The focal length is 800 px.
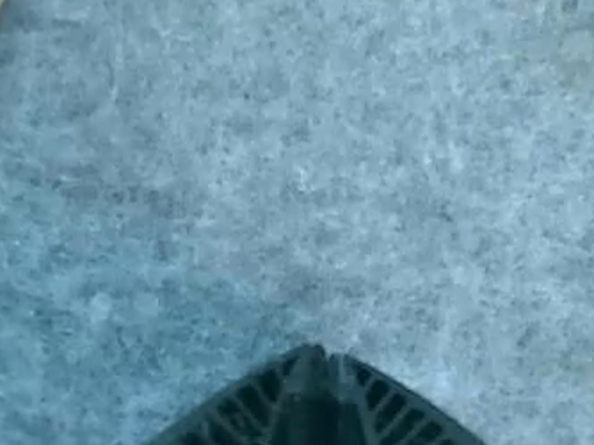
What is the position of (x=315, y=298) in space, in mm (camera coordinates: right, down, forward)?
(3, 13, 142)

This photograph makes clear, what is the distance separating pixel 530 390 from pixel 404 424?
3.9cm

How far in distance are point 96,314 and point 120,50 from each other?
0.162 feet

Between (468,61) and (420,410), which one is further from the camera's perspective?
(468,61)

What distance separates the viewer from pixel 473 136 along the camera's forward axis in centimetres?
14.4

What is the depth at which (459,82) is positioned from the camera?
0.147 metres

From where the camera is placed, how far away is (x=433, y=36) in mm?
149

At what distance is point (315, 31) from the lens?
151 mm

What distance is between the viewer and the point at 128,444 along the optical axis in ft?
0.462

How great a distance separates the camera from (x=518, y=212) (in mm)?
141

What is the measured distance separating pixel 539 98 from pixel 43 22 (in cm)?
9.4

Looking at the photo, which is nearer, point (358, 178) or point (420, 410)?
point (420, 410)

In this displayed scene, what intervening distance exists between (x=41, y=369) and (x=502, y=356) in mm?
80

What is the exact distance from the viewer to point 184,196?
0.148 m

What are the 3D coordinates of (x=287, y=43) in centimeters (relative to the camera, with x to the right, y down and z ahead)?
(-0.2, -3.4, 15.1)

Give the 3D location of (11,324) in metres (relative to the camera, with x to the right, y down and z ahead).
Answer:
(-0.050, 0.018, 0.147)

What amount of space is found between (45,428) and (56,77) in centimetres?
6.3

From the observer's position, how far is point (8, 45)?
0.516 ft

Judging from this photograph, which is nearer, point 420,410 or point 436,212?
point 420,410

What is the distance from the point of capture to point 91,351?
0.473ft
